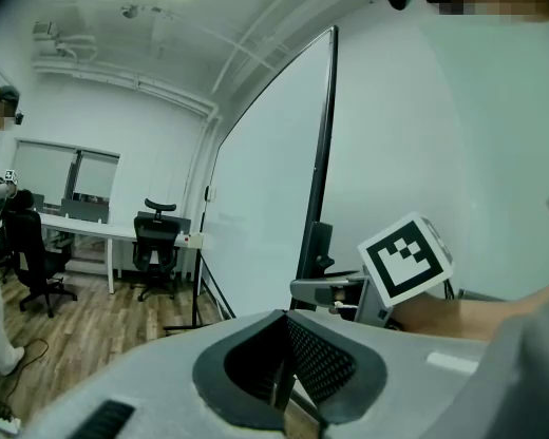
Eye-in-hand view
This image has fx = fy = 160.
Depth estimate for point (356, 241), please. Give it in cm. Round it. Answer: Approx. 67 centimetres
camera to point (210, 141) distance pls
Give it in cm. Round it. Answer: Approx. 275 centimetres
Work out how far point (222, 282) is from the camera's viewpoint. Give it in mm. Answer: Approx. 576 millimetres
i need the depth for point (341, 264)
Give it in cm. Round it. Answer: Approx. 70 centimetres
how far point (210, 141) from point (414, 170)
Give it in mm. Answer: Approx. 3097 millimetres
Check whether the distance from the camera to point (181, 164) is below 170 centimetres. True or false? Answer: False
